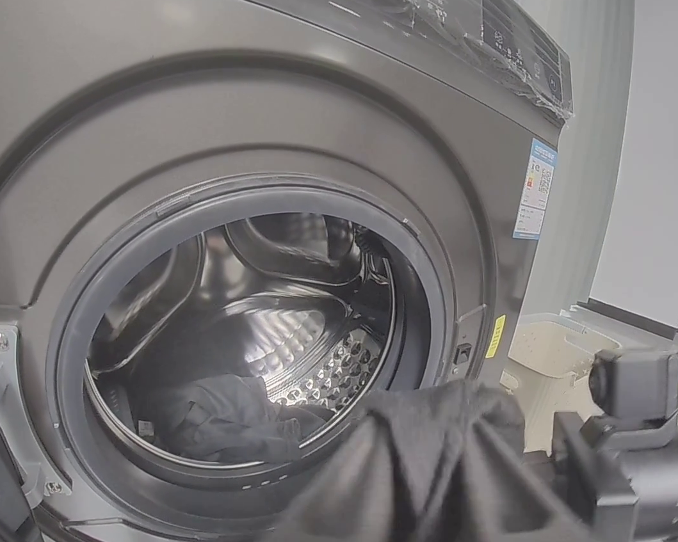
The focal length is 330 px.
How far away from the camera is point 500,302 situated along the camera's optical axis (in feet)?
1.148

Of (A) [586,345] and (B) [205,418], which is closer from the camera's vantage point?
(B) [205,418]

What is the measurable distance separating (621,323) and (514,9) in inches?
95.51

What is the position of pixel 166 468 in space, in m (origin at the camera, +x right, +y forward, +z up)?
(-0.170, 0.287, -0.187)

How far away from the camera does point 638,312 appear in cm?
168.8

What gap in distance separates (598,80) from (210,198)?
2.107 meters

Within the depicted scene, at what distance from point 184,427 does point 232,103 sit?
38.2 centimetres

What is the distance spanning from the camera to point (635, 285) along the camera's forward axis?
169.2 centimetres

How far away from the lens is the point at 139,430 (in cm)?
38.9

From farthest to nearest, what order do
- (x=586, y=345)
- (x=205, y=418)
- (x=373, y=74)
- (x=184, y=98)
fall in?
(x=586, y=345) > (x=205, y=418) > (x=373, y=74) > (x=184, y=98)

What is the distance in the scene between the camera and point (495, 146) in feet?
0.883

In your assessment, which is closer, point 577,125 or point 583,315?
point 577,125

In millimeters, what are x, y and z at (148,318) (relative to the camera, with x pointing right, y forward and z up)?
(-280, 470, -73)

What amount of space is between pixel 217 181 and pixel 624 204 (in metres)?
2.524

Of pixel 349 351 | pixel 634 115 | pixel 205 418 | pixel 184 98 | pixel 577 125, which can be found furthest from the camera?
pixel 634 115

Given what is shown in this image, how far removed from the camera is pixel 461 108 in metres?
0.235

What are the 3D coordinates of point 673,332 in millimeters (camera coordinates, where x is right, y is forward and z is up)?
(2155, 1486, -488)

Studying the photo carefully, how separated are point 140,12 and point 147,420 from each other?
440mm

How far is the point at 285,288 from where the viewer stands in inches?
21.70

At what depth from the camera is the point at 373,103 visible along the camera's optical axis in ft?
0.684

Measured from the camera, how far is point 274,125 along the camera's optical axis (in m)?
0.190

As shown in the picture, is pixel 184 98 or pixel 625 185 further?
pixel 625 185

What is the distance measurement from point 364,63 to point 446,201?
135 millimetres
